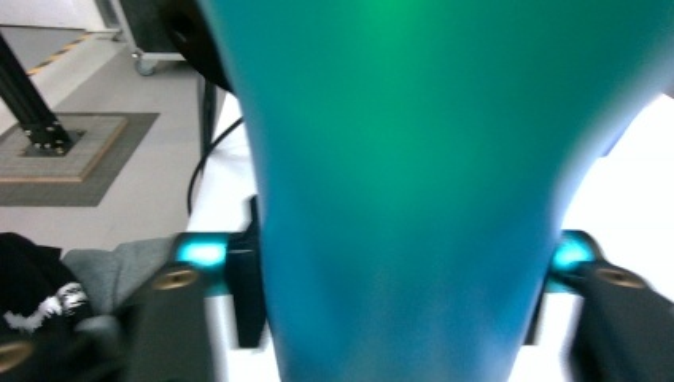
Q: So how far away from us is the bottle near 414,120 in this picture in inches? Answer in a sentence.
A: The camera is 1.8 in from the bottle near 414,120.
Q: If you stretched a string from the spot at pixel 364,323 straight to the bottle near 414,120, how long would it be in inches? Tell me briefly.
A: Close to 1.6 in.
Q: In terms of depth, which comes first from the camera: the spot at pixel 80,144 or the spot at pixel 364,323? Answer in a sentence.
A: The spot at pixel 364,323 is in front.
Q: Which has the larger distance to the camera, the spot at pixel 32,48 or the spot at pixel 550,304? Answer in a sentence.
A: The spot at pixel 32,48 sits farther back.
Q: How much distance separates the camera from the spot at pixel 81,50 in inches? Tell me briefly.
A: Close to 84.8 in.
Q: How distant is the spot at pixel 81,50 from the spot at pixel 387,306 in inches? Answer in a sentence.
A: It's about 109.7 in.
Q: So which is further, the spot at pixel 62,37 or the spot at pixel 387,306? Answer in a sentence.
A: The spot at pixel 62,37 is more distant.
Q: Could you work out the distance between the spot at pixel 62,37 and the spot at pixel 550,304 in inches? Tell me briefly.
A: Roughly 122.5 in.
